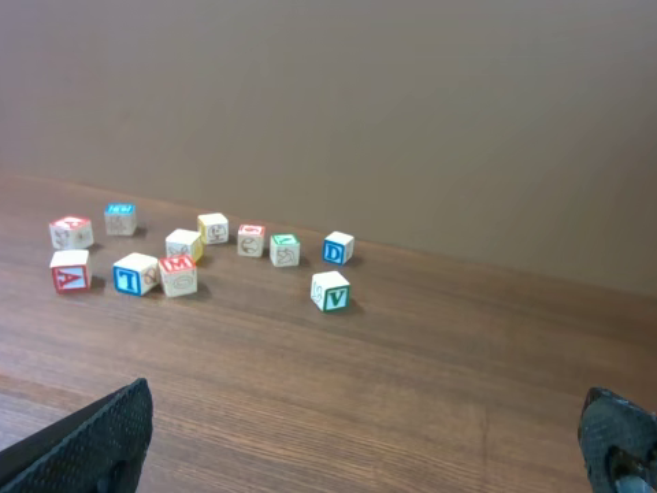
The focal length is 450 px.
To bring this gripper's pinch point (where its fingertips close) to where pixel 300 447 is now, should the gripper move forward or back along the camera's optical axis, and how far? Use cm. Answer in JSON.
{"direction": "forward", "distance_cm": 21.7}

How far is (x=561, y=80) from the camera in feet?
1.625

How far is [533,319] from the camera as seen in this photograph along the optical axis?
0.486m

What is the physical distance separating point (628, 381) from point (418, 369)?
21.0 cm

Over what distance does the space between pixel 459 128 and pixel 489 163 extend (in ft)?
0.198

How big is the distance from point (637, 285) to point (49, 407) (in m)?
0.663

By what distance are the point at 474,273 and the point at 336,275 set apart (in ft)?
0.702

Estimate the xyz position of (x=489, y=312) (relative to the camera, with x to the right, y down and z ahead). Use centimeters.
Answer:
(18.4, 7.6, 49.3)

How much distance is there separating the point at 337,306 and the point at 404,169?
8.74 inches

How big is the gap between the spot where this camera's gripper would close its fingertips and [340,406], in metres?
0.270

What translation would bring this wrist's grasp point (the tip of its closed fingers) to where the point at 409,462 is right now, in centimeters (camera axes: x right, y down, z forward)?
(4.9, 11.6, 21.1)

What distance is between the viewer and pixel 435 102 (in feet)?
1.774

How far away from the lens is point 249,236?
1.808 ft

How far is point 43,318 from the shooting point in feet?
1.364

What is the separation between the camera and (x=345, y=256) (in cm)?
55.9

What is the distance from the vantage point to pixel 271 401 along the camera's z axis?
348 mm

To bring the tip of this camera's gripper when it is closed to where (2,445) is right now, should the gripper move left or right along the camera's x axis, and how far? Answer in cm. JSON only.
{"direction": "left", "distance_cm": 21.3}

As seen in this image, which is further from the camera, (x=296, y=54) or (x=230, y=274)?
(x=296, y=54)

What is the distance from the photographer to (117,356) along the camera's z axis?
37.9 cm

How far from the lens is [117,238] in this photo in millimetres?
565

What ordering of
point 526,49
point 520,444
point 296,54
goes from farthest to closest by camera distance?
point 296,54, point 526,49, point 520,444

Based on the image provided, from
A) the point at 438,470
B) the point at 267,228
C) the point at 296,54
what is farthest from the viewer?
the point at 267,228

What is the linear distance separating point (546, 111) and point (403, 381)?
0.368m

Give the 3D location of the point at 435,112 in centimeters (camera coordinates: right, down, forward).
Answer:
(13.5, -16.7, 54.6)

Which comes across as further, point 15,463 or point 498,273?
point 498,273

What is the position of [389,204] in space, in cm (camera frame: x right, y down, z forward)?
(8.5, -5.8, 61.0)
